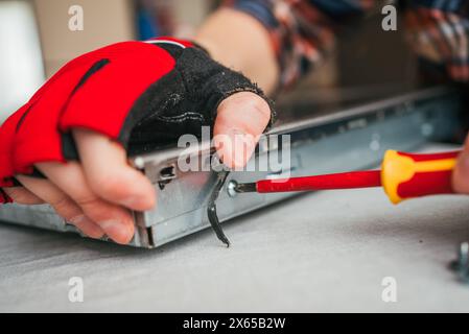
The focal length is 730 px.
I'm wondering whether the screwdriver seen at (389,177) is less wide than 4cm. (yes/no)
Yes.
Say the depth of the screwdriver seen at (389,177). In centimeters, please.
43.8cm.
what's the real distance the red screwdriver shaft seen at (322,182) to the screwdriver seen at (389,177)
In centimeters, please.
4.9cm.
